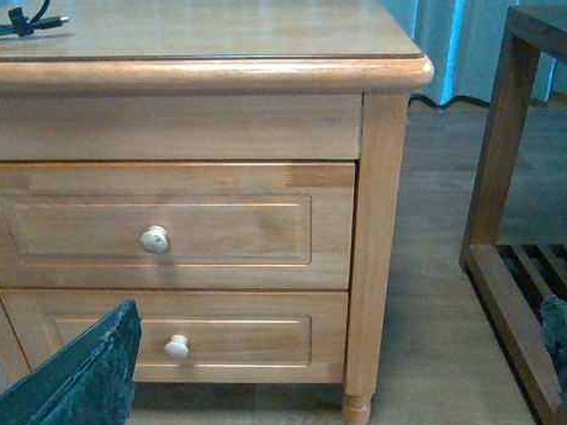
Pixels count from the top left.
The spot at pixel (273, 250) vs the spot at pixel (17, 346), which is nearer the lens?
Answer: The spot at pixel (273, 250).
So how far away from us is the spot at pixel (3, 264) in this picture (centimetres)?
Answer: About 50.0 centimeters.
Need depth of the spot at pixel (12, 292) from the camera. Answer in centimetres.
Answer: About 52.1 centimeters.
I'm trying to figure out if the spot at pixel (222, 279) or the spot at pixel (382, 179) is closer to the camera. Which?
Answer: The spot at pixel (382, 179).
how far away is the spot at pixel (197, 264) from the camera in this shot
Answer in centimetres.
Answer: About 49.2 centimeters.
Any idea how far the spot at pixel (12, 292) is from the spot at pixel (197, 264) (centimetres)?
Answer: About 20.5 centimeters.
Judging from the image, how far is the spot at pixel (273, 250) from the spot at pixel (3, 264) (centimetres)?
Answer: About 27.5 centimeters.
